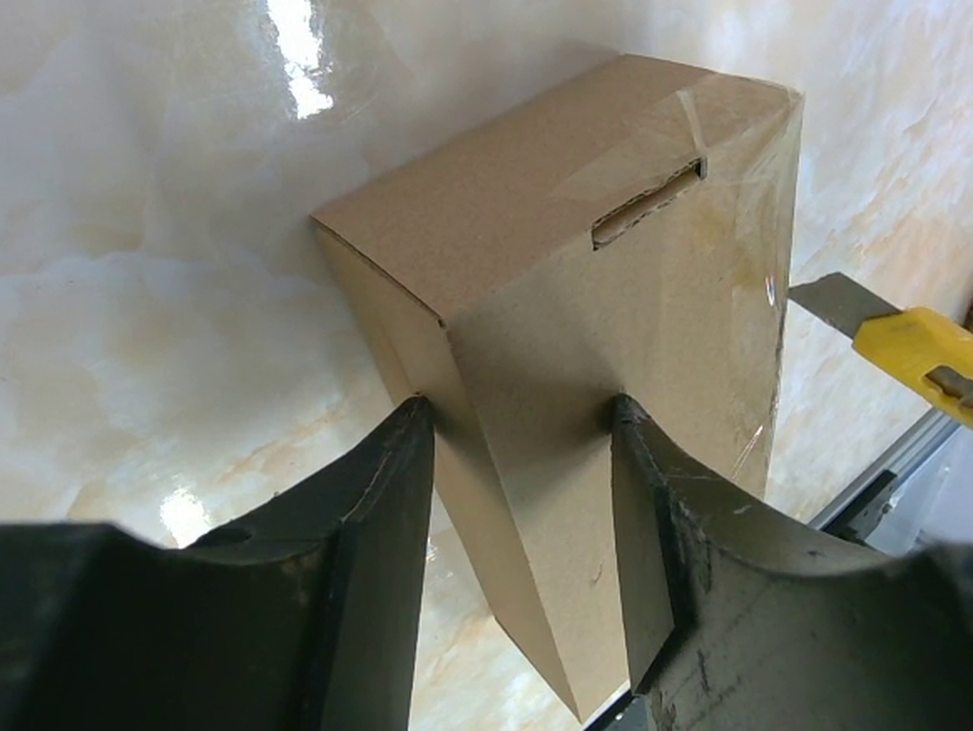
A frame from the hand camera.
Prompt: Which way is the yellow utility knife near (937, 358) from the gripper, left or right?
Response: Right!

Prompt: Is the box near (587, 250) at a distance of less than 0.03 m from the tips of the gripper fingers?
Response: No.

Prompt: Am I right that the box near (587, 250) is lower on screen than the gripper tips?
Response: No.

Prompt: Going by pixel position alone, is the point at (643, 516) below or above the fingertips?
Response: Below.

